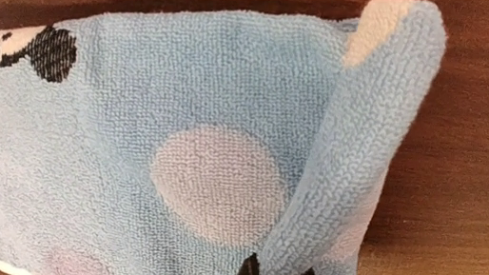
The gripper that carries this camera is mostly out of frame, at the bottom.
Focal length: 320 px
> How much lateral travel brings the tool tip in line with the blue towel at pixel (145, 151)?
left: 4.5 centimetres
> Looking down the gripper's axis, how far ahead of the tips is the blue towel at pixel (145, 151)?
2.6 centimetres
